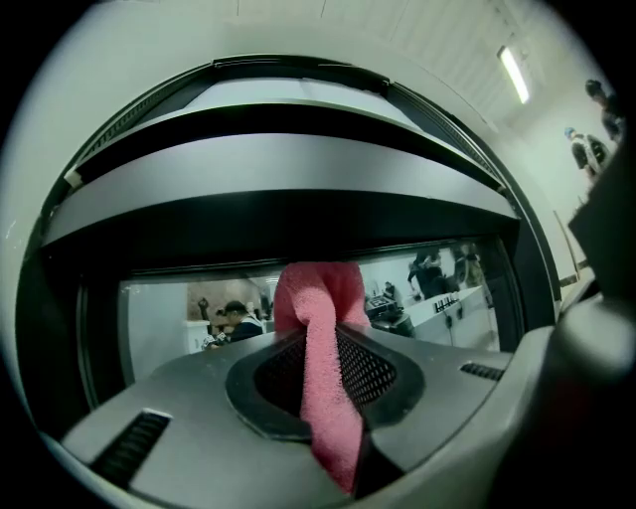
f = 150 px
The spot at pixel (383, 339) further away than the spot at pixel (322, 319)?
A. No
B. Yes
A

What depth does the camera see the spot at pixel (380, 194) at?
A. 5 centimetres
B. 8 centimetres
C. 18 centimetres
D. 12 centimetres
B

does the camera sit more than 20 centimetres from the cloth seen at (319, 308)
A. Yes
B. No
B

What is the depth value of the spot at pixel (345, 380)?
A. 8 centimetres
B. 14 centimetres
A

how far apart the cloth seen at (319, 308) and the spot at pixel (351, 379)
A. 3 centimetres
B. 5 centimetres
B

What's the camera's distance to the spot at pixel (286, 336)?
A. 8 centimetres
B. 4 centimetres
C. 18 centimetres
A

